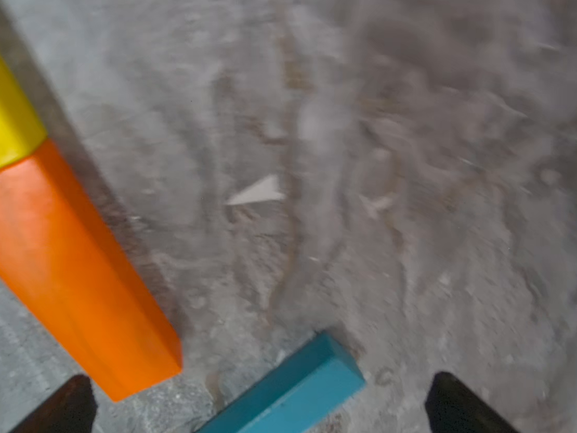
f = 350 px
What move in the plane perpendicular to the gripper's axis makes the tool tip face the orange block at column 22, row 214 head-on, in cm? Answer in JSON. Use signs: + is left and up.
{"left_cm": 6.4, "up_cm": 4.3}
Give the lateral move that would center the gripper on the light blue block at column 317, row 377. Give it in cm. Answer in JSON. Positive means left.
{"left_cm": -2.2}
